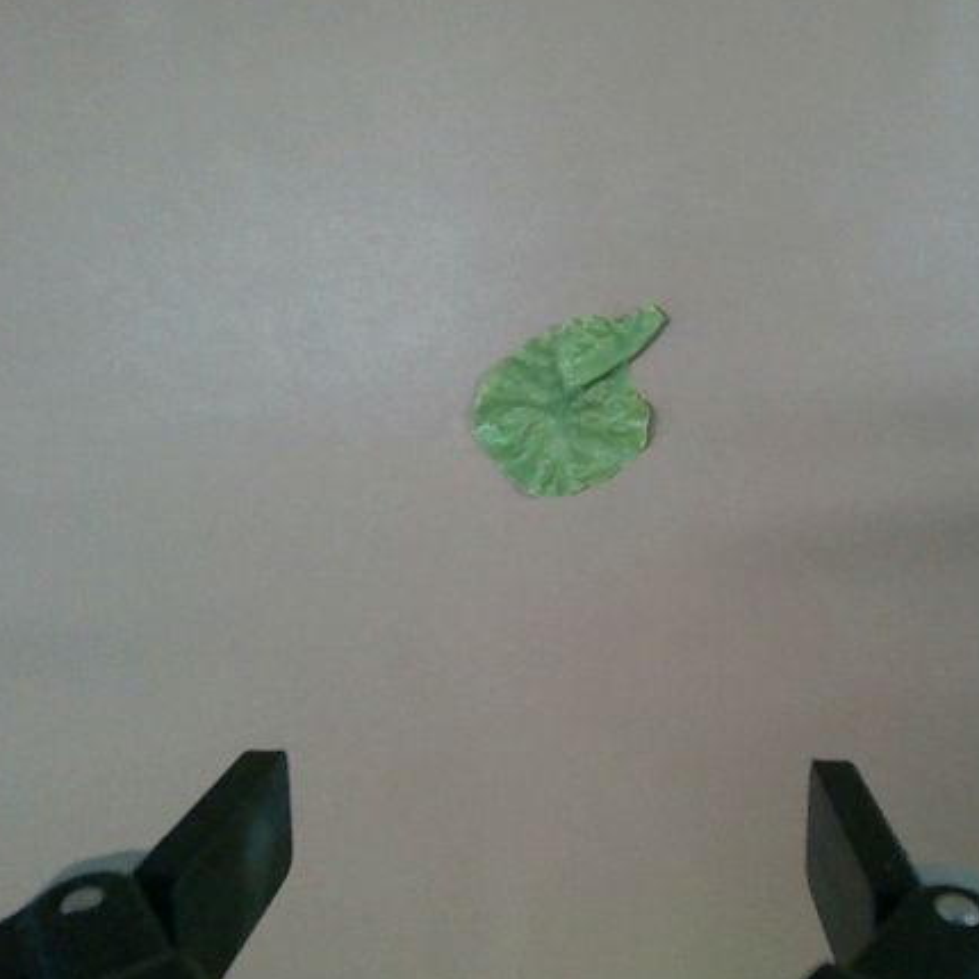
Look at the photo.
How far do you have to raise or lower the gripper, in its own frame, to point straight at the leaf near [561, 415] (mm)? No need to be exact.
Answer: 61 up
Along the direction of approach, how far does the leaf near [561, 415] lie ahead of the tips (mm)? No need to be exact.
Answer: 427
